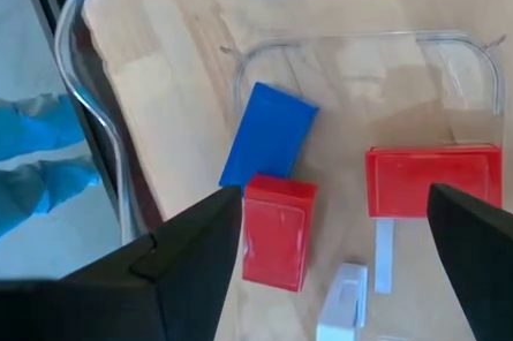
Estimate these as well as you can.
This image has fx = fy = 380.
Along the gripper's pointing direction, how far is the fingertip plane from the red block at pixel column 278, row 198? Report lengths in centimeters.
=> 6.9cm along the approach axis.
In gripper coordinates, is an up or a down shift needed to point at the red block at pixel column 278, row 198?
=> You'd move down.
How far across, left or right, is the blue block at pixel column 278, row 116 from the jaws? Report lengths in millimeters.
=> 25mm left, more or less.
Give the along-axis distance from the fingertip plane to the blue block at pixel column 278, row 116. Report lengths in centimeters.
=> About 9.5cm along the axis.
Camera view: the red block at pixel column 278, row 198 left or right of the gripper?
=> left
